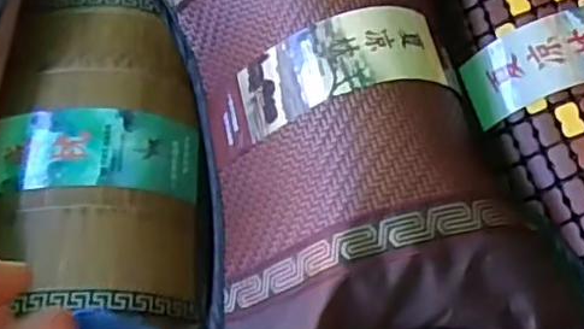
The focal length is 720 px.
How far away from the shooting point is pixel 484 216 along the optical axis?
503 mm

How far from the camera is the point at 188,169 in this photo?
617mm

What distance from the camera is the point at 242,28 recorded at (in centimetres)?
62.4

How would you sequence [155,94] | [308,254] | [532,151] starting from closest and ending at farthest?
[308,254] → [532,151] → [155,94]

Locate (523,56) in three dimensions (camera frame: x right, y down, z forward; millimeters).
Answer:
(195, -91, 594)

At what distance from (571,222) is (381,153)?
161 millimetres

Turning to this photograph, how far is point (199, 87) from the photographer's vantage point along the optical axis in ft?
2.131

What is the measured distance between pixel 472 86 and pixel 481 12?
6.9 centimetres

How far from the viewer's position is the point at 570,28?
23.18 inches

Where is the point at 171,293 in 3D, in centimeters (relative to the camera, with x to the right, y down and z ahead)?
(-9.0, 9.7, 55.9)

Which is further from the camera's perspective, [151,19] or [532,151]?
[151,19]

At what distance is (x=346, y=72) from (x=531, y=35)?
0.571ft

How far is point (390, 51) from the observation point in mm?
550

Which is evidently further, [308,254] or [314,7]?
[314,7]

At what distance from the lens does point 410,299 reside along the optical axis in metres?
0.507

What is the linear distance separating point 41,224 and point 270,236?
0.169 meters

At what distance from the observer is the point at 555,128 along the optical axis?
1.847 feet

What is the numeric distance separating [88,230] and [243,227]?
0.115 metres

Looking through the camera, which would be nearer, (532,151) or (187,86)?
(532,151)

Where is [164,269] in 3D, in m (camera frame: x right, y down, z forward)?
(-0.096, 0.080, 0.564)

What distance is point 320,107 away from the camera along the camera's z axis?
548 millimetres

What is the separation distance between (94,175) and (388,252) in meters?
0.240

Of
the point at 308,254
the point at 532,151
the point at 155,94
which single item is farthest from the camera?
the point at 155,94
